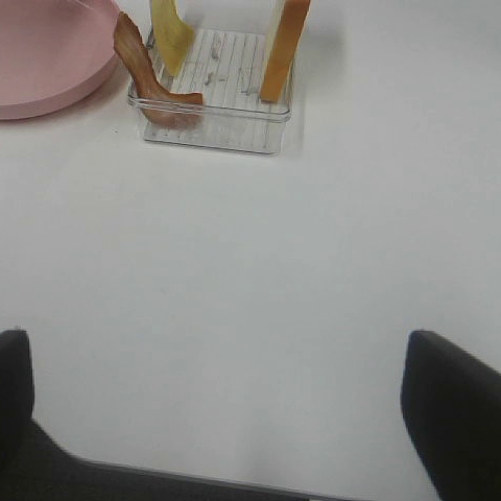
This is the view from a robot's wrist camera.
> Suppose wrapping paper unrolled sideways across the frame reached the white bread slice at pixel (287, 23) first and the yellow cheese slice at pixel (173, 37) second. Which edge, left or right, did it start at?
right
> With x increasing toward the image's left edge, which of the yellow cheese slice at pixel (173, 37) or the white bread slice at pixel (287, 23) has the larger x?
the yellow cheese slice
